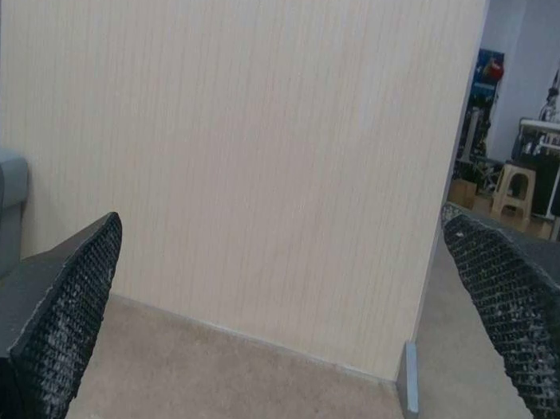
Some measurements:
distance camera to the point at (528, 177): 411.2 cm.
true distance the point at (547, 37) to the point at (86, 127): 628.4 cm.
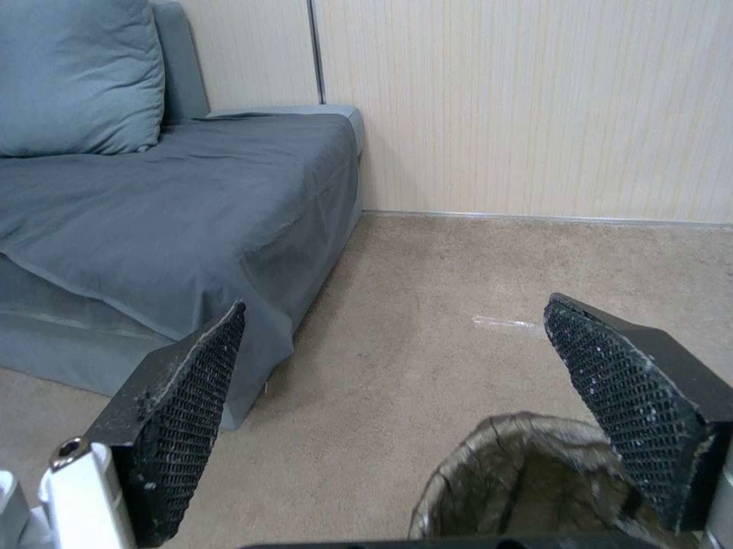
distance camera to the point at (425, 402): 72.5 cm.
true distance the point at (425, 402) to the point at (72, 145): 108.2 cm.
